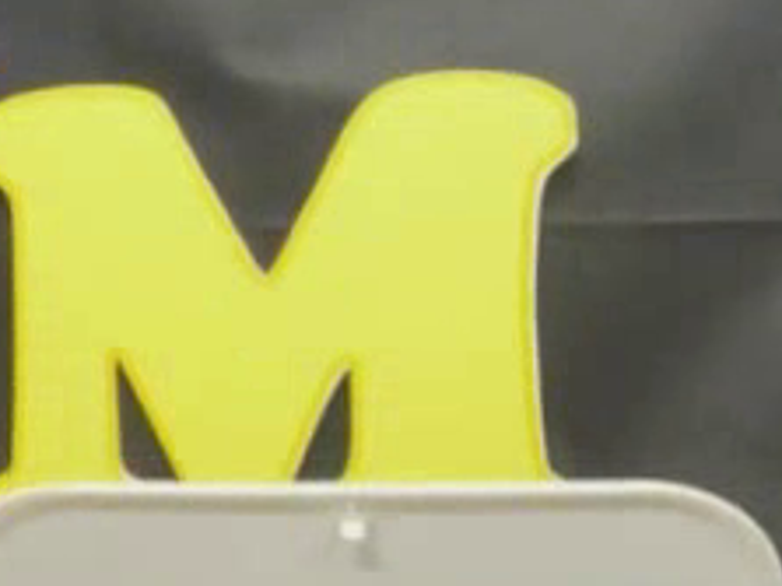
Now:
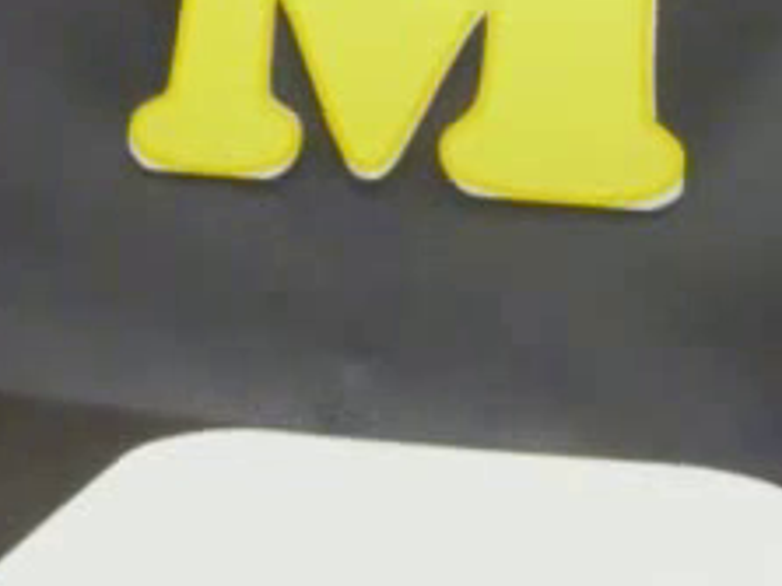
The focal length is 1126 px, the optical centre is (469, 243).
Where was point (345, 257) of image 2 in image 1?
out of view
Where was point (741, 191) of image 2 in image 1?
hidden
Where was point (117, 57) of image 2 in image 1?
out of view
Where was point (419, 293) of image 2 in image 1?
out of view
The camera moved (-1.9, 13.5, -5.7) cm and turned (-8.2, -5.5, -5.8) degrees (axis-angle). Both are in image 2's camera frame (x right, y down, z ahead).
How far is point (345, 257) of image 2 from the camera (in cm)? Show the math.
In image 1: out of view, so can't triangulate
Depth by eye ~ 67.1 cm
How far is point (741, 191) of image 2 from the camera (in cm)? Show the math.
In image 1: hidden, so can't triangulate
Depth by eye ~ 64.0 cm
